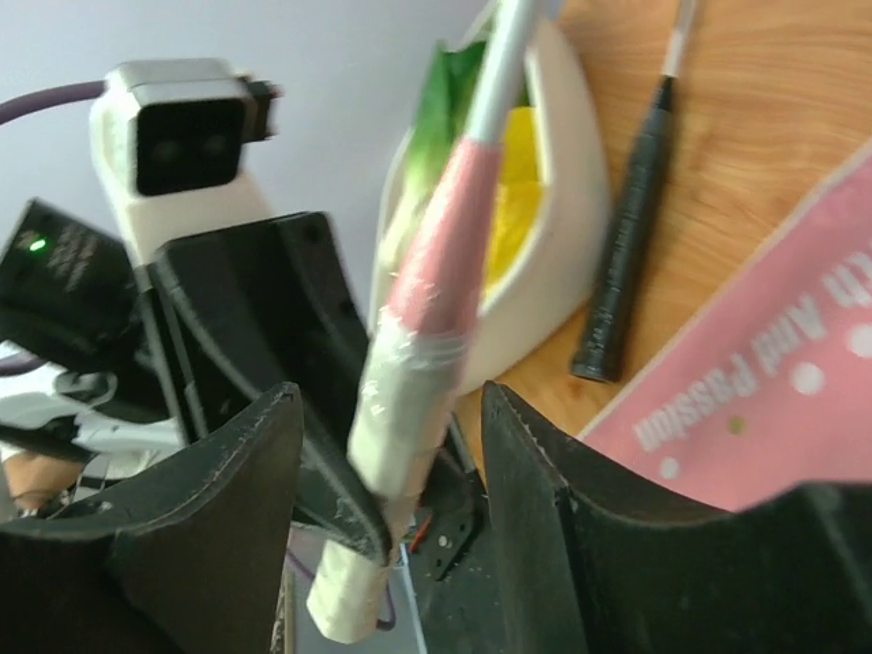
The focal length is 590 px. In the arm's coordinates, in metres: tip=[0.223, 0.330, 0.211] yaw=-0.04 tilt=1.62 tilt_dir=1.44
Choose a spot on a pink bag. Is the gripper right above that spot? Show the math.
Pink bag: pixel (810, 384)
Spot straight below the gripper: (386, 399)
Offset right in the image ≈ 0.028 m
Offset up in the image ≈ 0.047 m
Image right, in the arm's axes = (cos(yaw), sin(yaw)) = (cos(-0.04), sin(-0.04)) = (0.999, -0.040)
Image up, in the arm's axes = (-sin(yaw), cos(yaw)) = (0.040, 0.999)
Move = offset right * image right + offset up * image up = 0.028 * (0.999, -0.040) + 0.047 * (0.040, 0.999) = (0.030, 0.046) m
Goal = tip + move = (0.223, 0.330) + (0.030, 0.046) = (0.253, 0.376) m
Distance to move = sqrt(0.030^2 + 0.046^2) = 0.055 m
Lined up (within 0.02 m)? 0.055 >= 0.02, so no
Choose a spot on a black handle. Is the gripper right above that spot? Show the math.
Black handle: pixel (597, 361)
Spot straight below the gripper: (386, 399)
Offset right in the image ≈ -0.072 m (measured parallel to the ground, though from here the point appears right of the landing spot)
Offset up in the image ≈ 0.145 m
Image right, in the arm's axes = (cos(yaw), sin(yaw)) = (cos(-0.04), sin(-0.04)) = (0.999, -0.040)
Image up, in the arm's axes = (-sin(yaw), cos(yaw)) = (0.040, 0.999)
Move = offset right * image right + offset up * image up = -0.072 * (0.999, -0.040) + 0.145 * (0.040, 0.999) = (-0.066, 0.148) m
Goal = tip + move = (0.223, 0.330) + (-0.066, 0.148) = (0.157, 0.478) m
Distance to move = sqrt((-0.066)^2 + 0.148^2) = 0.162 m
Lined up (within 0.02 m)? 0.162 >= 0.02, so no
